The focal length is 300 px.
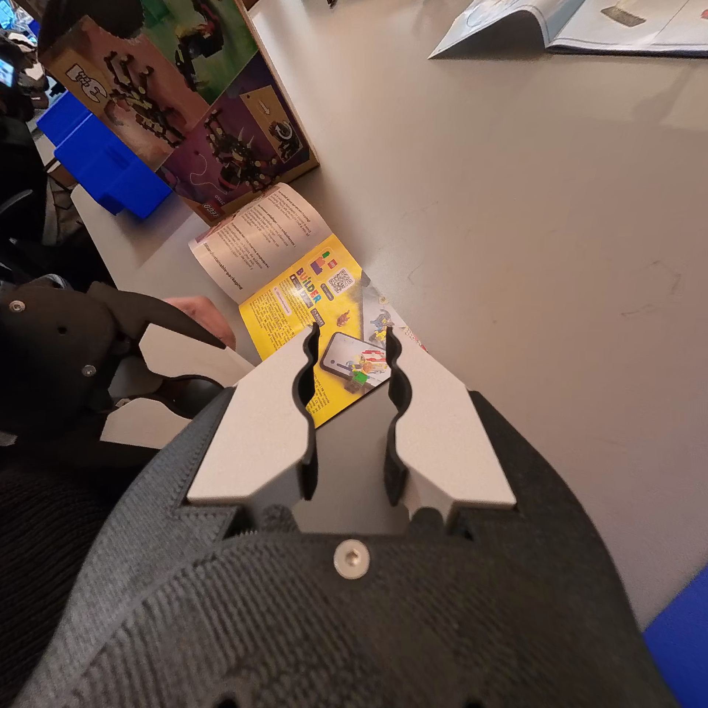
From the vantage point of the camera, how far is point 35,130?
2.429ft

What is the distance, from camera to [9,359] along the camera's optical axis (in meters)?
0.139

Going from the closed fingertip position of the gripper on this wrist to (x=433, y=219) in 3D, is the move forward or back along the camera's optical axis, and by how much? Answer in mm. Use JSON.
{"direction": "forward", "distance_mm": 72}

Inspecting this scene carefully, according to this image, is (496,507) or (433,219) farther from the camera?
(433,219)

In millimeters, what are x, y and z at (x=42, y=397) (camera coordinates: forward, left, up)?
(142, 148, -21)

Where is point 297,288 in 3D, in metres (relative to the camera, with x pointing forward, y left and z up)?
(0.245, 0.047, 0.054)

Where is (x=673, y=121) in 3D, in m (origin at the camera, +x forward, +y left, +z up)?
(0.184, -0.198, 0.144)

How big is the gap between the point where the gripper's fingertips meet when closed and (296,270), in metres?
0.125

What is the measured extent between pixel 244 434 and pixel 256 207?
0.794ft

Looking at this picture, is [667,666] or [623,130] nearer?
[667,666]

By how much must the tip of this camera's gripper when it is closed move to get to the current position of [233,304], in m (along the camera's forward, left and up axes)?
(0.120, 0.111, 0.031)

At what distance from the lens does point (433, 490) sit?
2.58 inches

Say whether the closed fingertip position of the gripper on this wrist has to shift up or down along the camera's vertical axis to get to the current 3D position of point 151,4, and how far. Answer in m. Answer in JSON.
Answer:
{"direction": "up", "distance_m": 0.217}

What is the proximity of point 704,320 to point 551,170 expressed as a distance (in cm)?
13.0

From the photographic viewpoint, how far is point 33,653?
0.162 m

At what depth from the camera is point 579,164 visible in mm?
197

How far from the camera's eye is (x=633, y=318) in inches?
6.00

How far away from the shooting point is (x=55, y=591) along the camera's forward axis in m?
0.173

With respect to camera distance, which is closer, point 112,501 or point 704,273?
point 704,273

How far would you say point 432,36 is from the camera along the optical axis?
32.0cm

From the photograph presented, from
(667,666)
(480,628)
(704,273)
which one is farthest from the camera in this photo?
(704,273)

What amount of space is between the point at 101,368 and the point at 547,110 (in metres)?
0.342

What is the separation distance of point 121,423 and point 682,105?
37.9 centimetres

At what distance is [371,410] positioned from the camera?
0.185m

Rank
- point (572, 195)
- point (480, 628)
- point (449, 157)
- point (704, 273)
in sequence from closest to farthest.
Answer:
1. point (480, 628)
2. point (704, 273)
3. point (572, 195)
4. point (449, 157)

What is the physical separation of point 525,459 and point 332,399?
0.137m

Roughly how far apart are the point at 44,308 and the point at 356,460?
0.178 meters
